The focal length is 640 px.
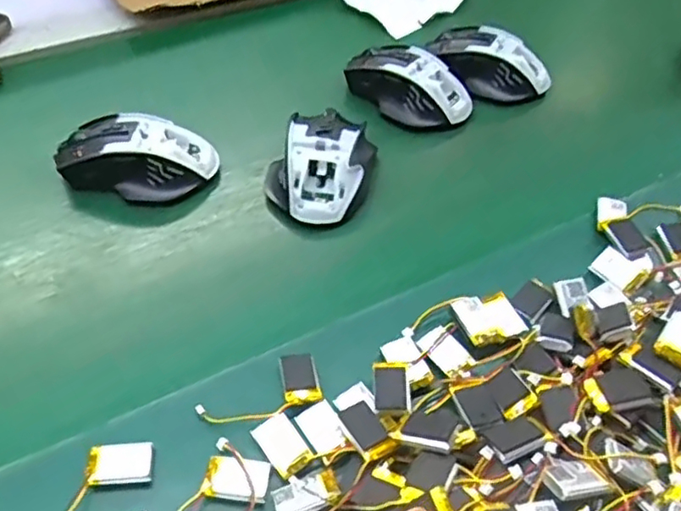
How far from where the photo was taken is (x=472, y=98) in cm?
57.5

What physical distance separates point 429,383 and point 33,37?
513 millimetres

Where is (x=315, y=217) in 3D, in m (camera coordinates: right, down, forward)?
(-0.018, -0.027, 0.464)

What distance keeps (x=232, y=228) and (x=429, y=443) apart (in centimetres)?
22.6

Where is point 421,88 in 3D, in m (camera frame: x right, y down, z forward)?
(0.067, -0.139, 0.536)

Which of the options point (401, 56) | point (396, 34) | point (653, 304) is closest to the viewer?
point (653, 304)

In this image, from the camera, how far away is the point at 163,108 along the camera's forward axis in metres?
0.814

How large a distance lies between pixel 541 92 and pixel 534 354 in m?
0.307

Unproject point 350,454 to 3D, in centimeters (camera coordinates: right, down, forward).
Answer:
(0.5, 10.3, 33.1)

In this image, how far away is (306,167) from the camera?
0.465 meters

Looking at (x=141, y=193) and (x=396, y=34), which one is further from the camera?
(x=396, y=34)

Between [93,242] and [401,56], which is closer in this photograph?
[93,242]

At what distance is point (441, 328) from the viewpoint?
386mm

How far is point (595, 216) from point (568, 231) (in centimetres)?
2.1

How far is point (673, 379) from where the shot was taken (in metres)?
0.349

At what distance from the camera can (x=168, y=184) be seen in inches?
18.62

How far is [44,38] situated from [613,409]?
23.13 inches

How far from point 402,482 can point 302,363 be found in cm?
9.1

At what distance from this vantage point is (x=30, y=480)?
32.5 cm

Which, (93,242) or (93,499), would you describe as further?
(93,242)

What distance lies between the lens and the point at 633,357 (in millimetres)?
359

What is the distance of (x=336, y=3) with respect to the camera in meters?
0.688

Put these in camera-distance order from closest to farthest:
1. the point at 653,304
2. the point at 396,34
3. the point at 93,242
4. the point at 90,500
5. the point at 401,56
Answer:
the point at 90,500 < the point at 653,304 < the point at 93,242 < the point at 401,56 < the point at 396,34
